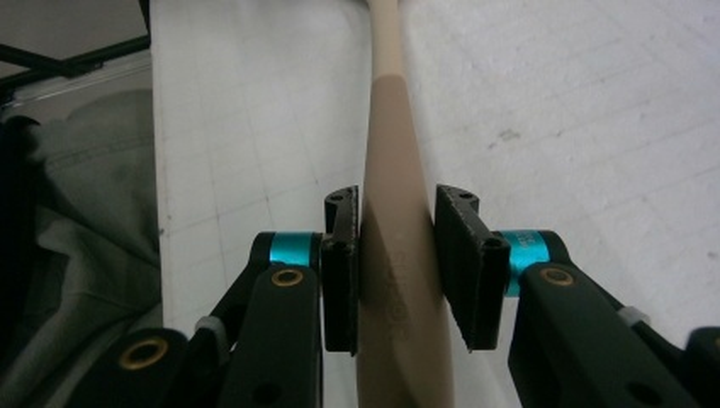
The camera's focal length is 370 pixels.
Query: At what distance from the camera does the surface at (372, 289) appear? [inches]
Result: 3.2 in or so.
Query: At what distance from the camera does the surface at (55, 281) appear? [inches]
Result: 8.9 in or so.
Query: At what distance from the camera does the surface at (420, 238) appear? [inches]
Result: 3.5 in or so.
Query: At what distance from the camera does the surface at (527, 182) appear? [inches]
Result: 6.0 in or so.
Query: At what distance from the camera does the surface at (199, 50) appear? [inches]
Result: 9.0 in or so.
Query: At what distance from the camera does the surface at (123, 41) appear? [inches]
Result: 53.9 in or so.
